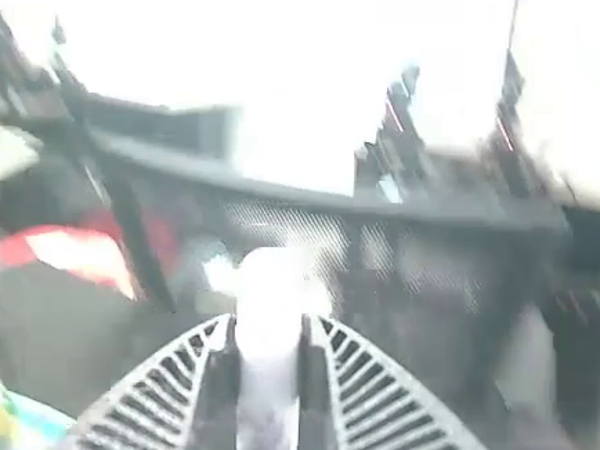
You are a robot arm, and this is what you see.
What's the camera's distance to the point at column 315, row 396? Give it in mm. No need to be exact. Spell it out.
one hundred fourteen millimetres
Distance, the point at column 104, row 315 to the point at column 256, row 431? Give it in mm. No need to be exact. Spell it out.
five hundred thirty-seven millimetres
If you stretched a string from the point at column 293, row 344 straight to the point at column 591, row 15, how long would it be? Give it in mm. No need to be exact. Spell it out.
one thousand one hundred eighty-eight millimetres
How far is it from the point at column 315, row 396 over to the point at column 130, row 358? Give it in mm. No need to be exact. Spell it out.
four hundred eighty-seven millimetres
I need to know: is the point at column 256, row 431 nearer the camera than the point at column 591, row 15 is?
yep
